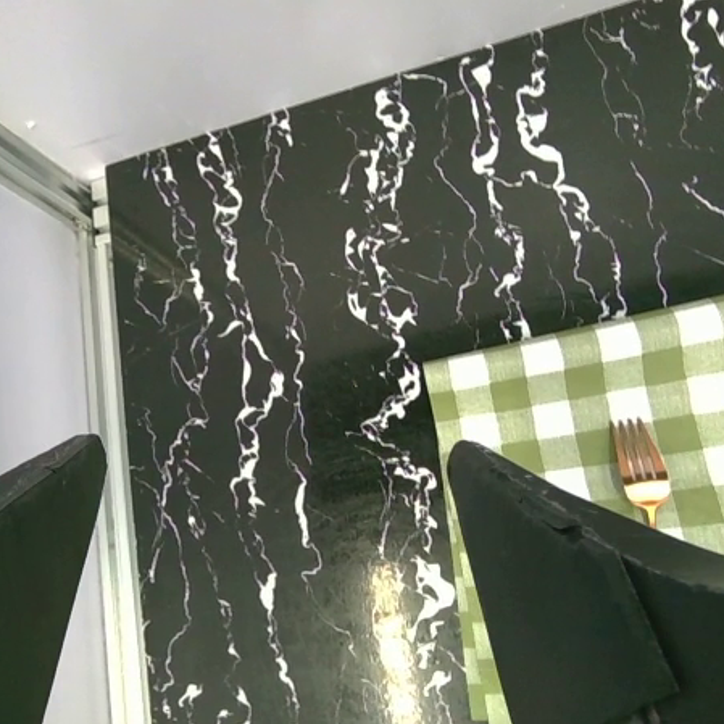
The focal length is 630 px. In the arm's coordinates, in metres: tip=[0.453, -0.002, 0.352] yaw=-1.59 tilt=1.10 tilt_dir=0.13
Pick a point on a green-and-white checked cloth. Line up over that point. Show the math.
Green-and-white checked cloth: pixel (707, 371)
Spot straight below the gripper: (412, 495)
Error right in the image ≈ 0.199 m
Error up in the image ≈ 0.080 m
Image right, in the arm's axes = (cos(yaw), sin(yaw)) = (cos(-1.59), sin(-1.59)) = (-0.019, -1.000)
Image up, in the arm's axes = (-sin(yaw), cos(yaw)) = (1.000, -0.019)
Move = error right × image right + error up × image up = 0.199 × (-0.019, -1.000) + 0.080 × (1.000, -0.019) = (0.076, -0.201) m
Target = tip + move = (0.453, -0.002) + (0.076, -0.201) = (0.529, -0.203) m
Length of the move = √(0.076² + (-0.201)²) = 0.215 m
Lined up before moving (within 0.02 m)? 0.215 ≥ 0.02, so no
